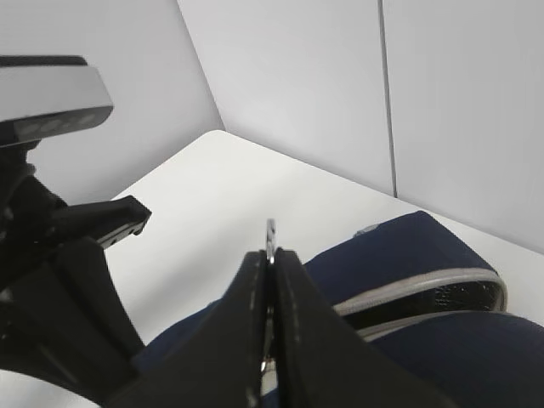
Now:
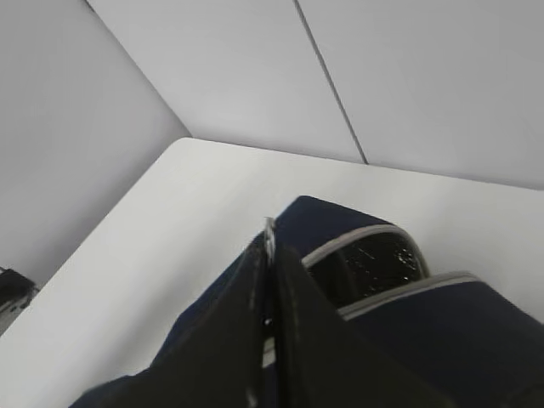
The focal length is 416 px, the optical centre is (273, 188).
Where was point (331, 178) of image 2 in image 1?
[358, 201]
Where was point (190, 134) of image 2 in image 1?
[225, 128]
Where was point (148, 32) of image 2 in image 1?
[222, 27]
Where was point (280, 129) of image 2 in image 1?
[320, 146]
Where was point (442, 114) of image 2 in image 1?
[483, 171]
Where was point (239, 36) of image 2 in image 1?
[314, 56]
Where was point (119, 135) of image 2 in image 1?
[160, 112]
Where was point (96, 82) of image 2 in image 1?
[155, 58]
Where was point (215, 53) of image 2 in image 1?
[283, 64]
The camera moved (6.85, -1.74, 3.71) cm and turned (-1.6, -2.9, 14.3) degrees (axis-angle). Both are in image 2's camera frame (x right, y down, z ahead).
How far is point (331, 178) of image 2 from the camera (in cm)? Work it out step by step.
Match in image 1: (358, 201)
Lens distortion: small
Without the rotation = (358, 201) rotated by (1.6, 2.9, -14.3) degrees = (379, 165)
Shift in x = 379 - 331 = 48 px
Pixels from centre = 379 - 273 = 106 px
Depth = (focal length * move right - pixels from centre * move ahead) / shift = (416 * 6.85 - 106 * 3.71) / 48 = (2849.6 - 393.26) / 48 = 2456.34 / 48 = 51.2 cm
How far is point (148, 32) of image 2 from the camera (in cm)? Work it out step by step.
Match in image 1: (222, 27)
Lens distortion: small
Without the rotation = (222, 27) rotated by (1.6, 2.9, -14.3) degrees = (203, 30)
Shift in x = 203 - 148 = 55 px
Pixels from centre = 203 - 273 = -70 px
Depth = (focal length * move right - pixels from centre * move ahead) / shift = (416 * 6.85 - (-70) * 3.71) / 55 = (2849.6 - (-259.7)) / 55 = 3109.3 / 55 = 56.5 cm
